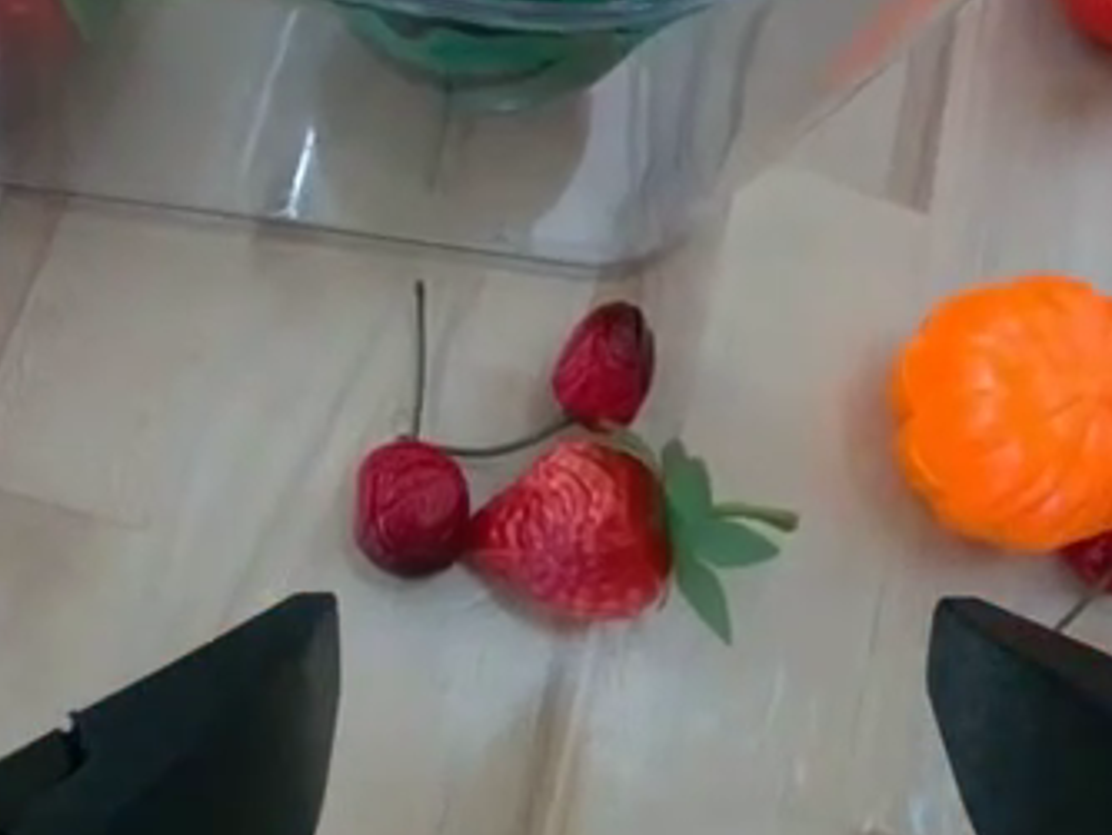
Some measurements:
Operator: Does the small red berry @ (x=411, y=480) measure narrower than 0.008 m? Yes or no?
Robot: no
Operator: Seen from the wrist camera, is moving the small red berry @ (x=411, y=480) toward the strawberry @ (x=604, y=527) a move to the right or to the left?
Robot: right
